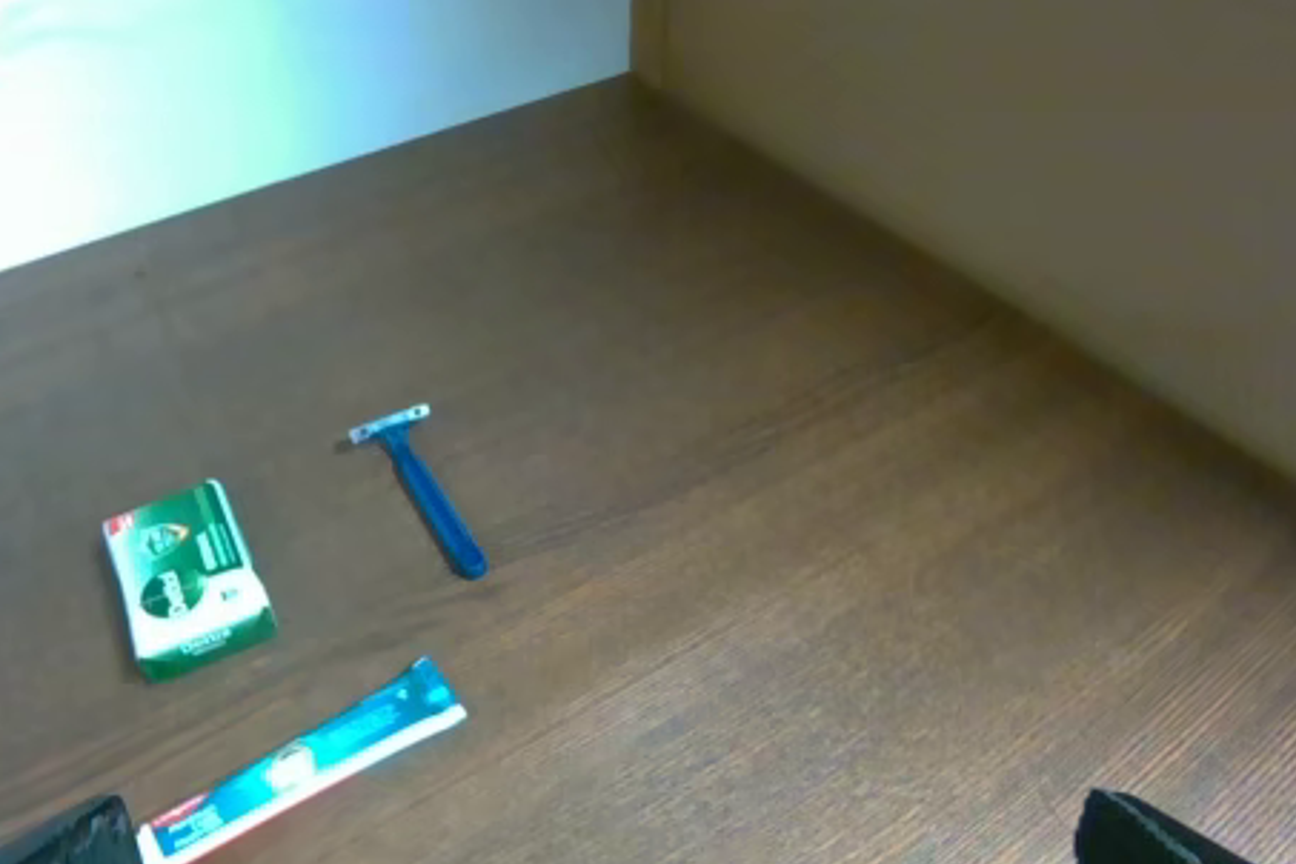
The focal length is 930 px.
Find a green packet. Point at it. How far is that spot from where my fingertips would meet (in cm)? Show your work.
Where the fingertips would meet: pixel (582, 850), depth: about 9.5 cm
Green packet: pixel (195, 599), depth: about 40.2 cm
Ahead = object depth - fingertip depth = 40.2 - 9.5 = 30.7 cm
Right of the fingertips: about -16.8 cm
Down from the fingertips: about 0.4 cm
Total distance = sqrt(ahead^2 + right^2 + down^2) = sqrt(30.7^2 + (-16.8)^2 + 0.4^2) = 35.0 cm
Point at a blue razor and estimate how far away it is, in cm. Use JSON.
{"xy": [384, 427], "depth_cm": 49.8}
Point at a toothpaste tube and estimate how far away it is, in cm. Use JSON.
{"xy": [410, 710], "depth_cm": 38.4}
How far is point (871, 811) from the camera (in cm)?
36.1
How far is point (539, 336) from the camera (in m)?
0.56
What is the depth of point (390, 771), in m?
0.38
